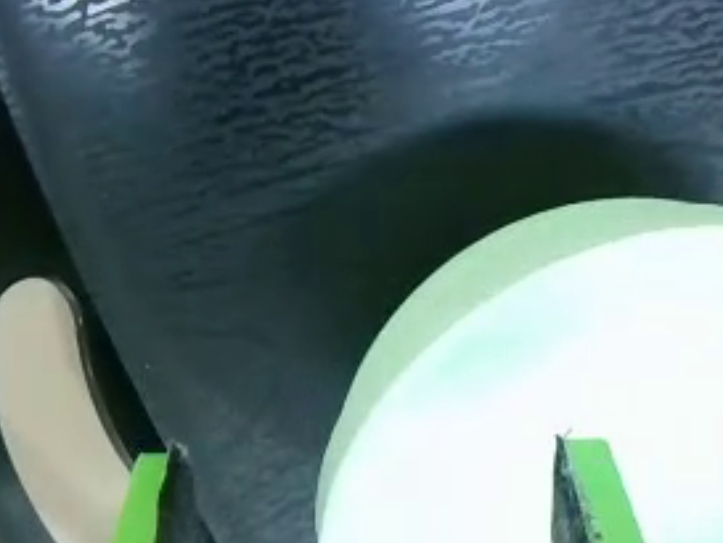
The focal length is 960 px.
please estimate depth for the surface at [117, 101]
In inches, please. It's about 6.7 inches away.
What's the depth of the surface at [433, 223] in this frame? In inches, please. I'd estimate 7.6 inches.
Checking: how far is the surface at [279, 107] from my camera right now? In inches, please. Looks like 7.0 inches.
Checking: how far is the surface at [107, 56] from the surface at [117, 101]? In inches, please. Best guess: 0.3 inches.
What depth would a depth sensor at the camera report for the surface at [403, 88]? In inches, please. Estimated at 7.1 inches.
For this image, determine the depth of the surface at [205, 165]. In inches, please. The camera is 7.1 inches from the surface at [205, 165].
what depth is the surface at [25, 401] at
In inches, please. Close to 7.8 inches.
Would you say the surface at [107, 56] lies more than 10 inches from where the camera is? Write 1 for yes and 0 for no. 0
